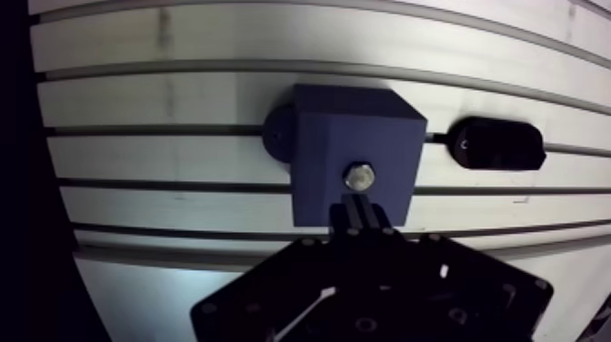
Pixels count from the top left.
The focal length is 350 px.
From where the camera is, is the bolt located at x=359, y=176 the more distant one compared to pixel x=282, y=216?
no
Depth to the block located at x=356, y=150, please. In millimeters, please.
197 millimeters
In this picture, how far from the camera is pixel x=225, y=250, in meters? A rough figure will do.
0.32 meters
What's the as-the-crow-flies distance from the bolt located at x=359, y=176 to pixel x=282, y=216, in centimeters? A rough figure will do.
11 centimeters
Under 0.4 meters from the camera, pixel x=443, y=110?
yes
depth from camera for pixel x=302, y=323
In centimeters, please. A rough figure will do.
9 centimeters
